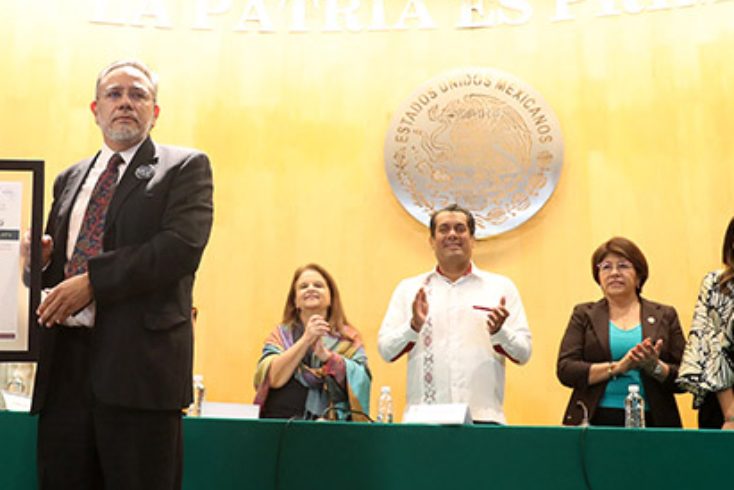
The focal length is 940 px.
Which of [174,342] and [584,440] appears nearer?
[174,342]

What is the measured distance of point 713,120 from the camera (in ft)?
16.7

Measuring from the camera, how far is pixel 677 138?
513cm

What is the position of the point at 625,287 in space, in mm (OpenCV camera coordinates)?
(1033, 172, 3906)

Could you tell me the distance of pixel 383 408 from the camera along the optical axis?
12.3 feet

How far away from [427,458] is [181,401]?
847mm

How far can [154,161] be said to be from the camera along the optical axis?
250 centimetres

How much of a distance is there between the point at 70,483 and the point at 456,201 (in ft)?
10.6

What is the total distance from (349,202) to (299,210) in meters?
0.28

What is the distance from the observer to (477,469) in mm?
2804

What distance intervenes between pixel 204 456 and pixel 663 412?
5.75 feet

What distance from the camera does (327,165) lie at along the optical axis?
5.33 m

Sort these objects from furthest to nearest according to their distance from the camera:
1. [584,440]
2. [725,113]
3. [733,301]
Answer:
[725,113], [733,301], [584,440]

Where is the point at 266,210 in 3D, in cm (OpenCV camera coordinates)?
(-57, -20, 529)

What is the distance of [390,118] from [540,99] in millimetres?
817

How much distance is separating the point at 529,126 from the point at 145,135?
10.1ft

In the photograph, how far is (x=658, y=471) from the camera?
8.96 ft

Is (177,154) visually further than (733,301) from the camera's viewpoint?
No

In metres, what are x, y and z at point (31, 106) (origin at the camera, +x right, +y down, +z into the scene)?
(-1.93, -0.80, 5.24)

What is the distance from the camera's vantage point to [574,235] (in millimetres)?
5123

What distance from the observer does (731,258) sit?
11.5ft

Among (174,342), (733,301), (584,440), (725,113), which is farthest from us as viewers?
(725,113)

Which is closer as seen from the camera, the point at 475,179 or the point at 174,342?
the point at 174,342
